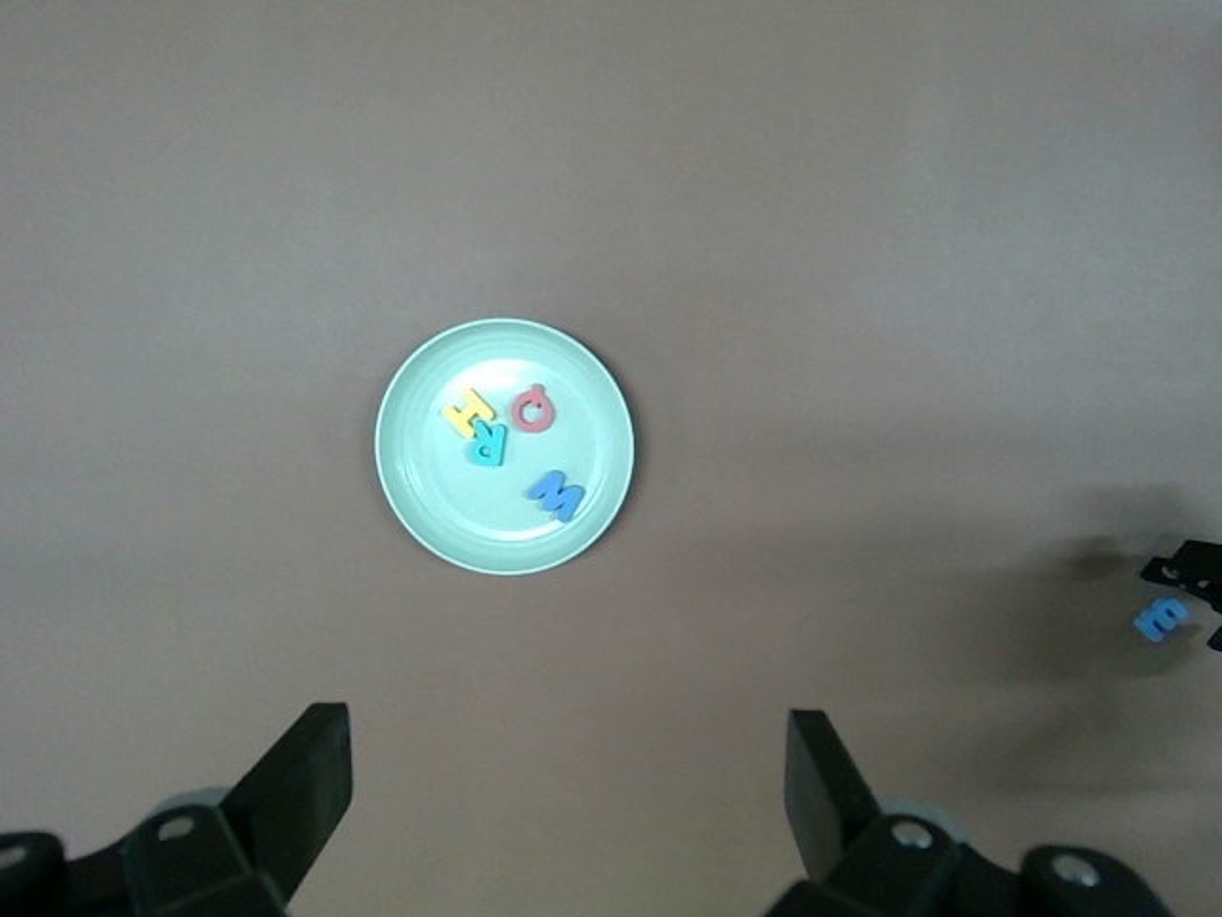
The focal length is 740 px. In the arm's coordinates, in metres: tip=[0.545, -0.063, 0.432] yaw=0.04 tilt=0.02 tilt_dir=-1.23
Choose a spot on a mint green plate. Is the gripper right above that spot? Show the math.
Mint green plate: pixel (472, 511)
Where the gripper would land: (600, 484)
Offset right in the image: about -0.104 m
Offset up in the image: about -0.020 m
Image right, in the arm's axes = (cos(yaw), sin(yaw)) = (cos(0.04), sin(0.04)) = (0.999, 0.040)
Image up, in the arm's axes = (-sin(yaw), cos(yaw)) = (-0.040, 0.999)
Move = offset right * image right + offset up * image up = -0.104 * (0.999, 0.040) + (-0.020) * (-0.040, 0.999) = (-0.103, -0.024) m
Goal = tip + move = (0.545, -0.063) + (-0.103, -0.024) = (0.442, -0.087) m
Distance to move = sqrt((-0.103)^2 + (-0.024)^2) = 0.106 m
Lined up (within 0.02 m)? 0.106 >= 0.02, so no
